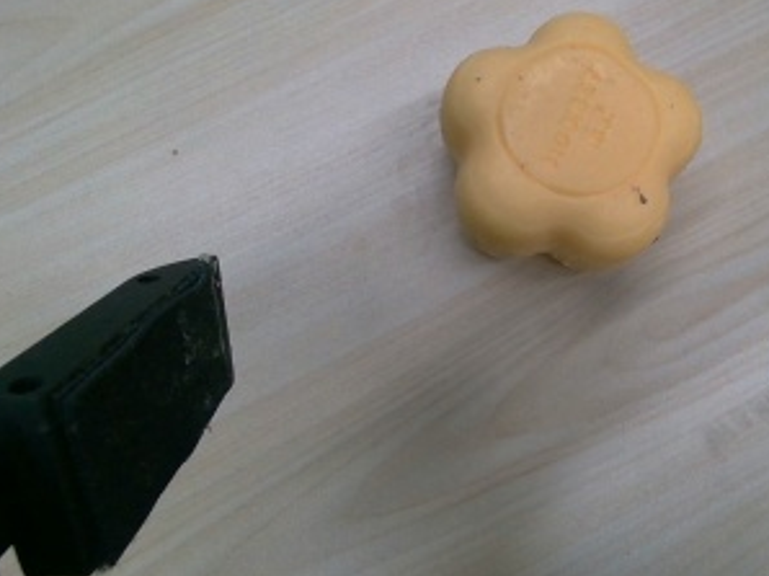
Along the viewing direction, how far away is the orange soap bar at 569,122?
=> 0.130 metres
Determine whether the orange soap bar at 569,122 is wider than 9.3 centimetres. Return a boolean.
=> false
